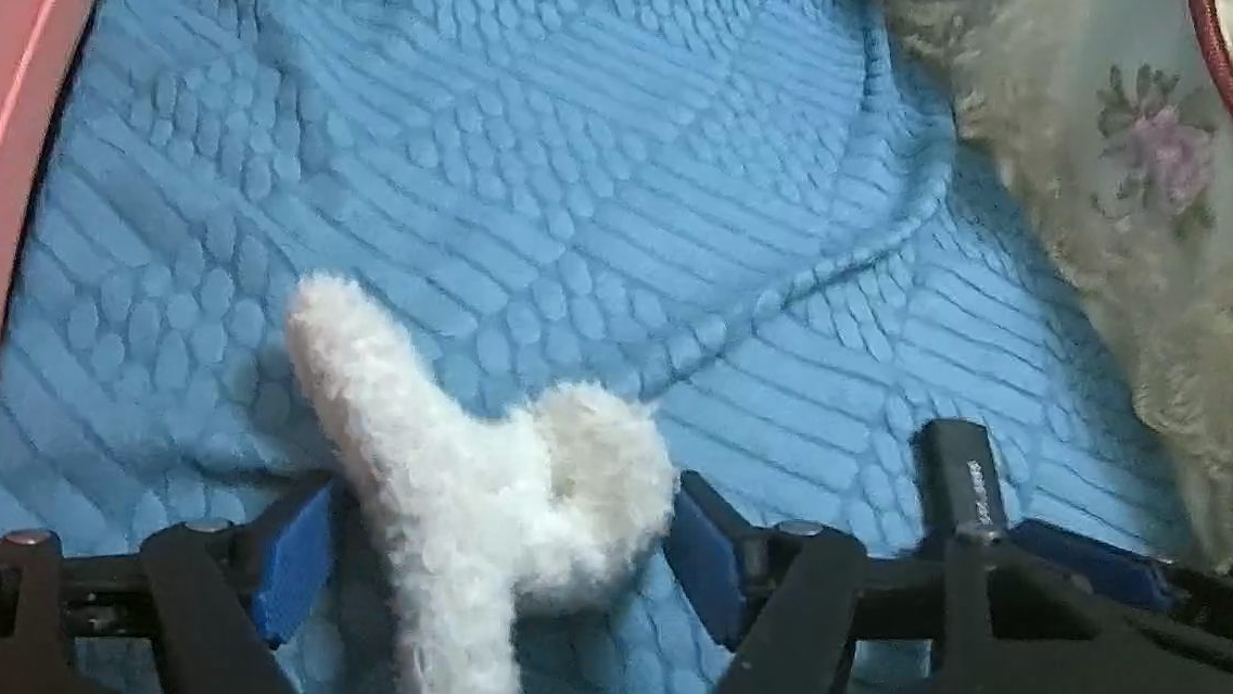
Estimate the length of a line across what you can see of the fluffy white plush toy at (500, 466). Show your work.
Actual size ≈ 5.5 cm
Opposite edges: (362, 510), (652, 418)
Size in the image = √((652 - 362)² + (510 - 418)²) = 304 px
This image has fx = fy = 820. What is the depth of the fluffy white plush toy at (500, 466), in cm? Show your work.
Depth = focal length × actual size / size in the image = 820 × 5.5 / 304 = 14.8 cm
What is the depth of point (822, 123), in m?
0.30
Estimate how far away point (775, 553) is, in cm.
10.9
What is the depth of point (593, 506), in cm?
13.9
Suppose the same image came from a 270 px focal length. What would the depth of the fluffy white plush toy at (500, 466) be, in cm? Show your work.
Depth = focal length × actual size / size in the image = 270 × 5.5 / 304 = 4.9 cm
